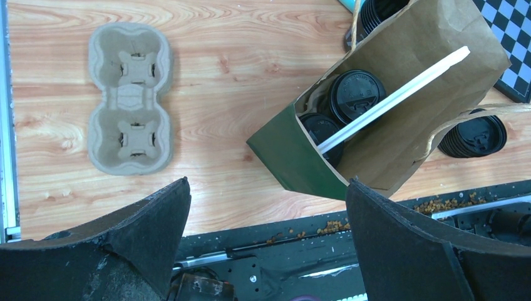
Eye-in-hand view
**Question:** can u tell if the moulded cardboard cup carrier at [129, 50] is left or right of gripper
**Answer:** left

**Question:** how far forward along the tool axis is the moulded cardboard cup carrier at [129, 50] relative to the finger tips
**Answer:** 0.296 m

